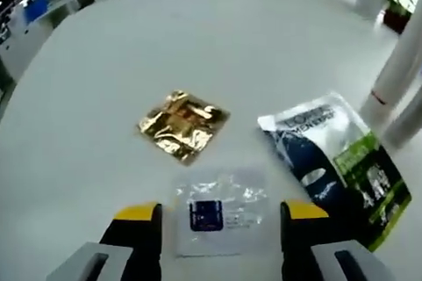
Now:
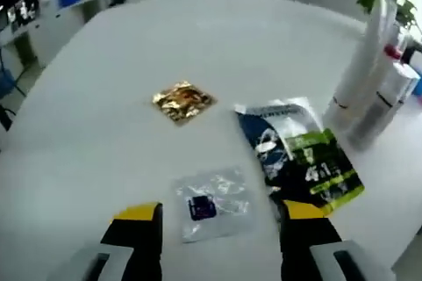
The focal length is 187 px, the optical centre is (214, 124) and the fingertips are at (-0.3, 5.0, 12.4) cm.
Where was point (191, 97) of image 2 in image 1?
[193, 114]
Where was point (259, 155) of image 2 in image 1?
[307, 189]
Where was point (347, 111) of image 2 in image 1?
[387, 107]
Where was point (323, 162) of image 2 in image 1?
[375, 179]
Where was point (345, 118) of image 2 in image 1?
[384, 116]
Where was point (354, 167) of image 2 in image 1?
[401, 175]
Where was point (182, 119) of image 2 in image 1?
[190, 154]
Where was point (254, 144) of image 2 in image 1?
[300, 176]
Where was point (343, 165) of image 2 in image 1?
[392, 176]
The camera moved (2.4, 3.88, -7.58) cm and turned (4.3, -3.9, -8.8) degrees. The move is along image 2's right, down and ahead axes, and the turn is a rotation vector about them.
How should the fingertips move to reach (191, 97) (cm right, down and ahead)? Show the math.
Same point in image 1: (193, 114)
Lens distortion: small
With the camera's turn undone = (193, 114) rotated by (-4.3, 3.9, 8.8) degrees = (206, 126)
Shift in y = 126 - 97 = 29 px
Pixels from centre = 126 - 124 = 2 px
Depth = (focal length × move down - pixels from centre × move ahead) / shift = (187 × 3.88 - 2 × (-7.58)) / 29 = (725.56 - (-15.16)) / 29 = 740.72 / 29 = 25.5 cm
Right of the camera = (x - centre x) × depth / focal length = (191 - 214) × 25.5 / 187 = -3.1 cm
Down from the camera = (y - centre y) × depth / focal length = (97 - 124) × 25.5 / 187 = -3.7 cm
Offset = (right, down, depth) - fingertips = (-3.1, -3.7, 25.5) - (-0.3, 5.0, 12.4) = (-2.8, -8.7, 13.1) cm
Would the fingertips close on that exact spot? no
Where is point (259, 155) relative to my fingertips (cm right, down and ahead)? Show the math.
Same point in image 1: (307, 189)
Lens distortion: too large to triangulate
Depth by eye ≈ 18.6 cm
Right of the camera ≈ 4.6 cm
Down from the camera ≈ 3.2 cm
Offset = (right, down, depth) - fingertips = (4.6, 3.2, 18.6) - (-0.3, 5.0, 12.4) = (4.9, -1.8, 6.2) cm
Would the fingertips close on that exact spot? no
